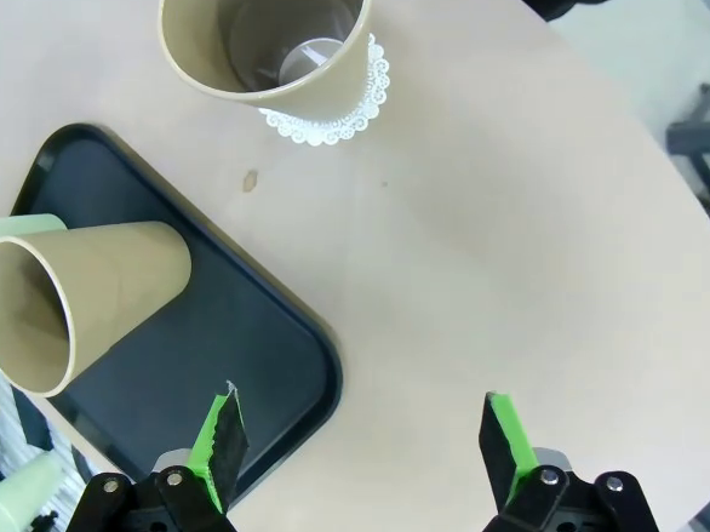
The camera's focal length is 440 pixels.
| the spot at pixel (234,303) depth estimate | 12.8 inches |
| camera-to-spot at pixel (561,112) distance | 11.1 inches |
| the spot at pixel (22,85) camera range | 12.2 inches |
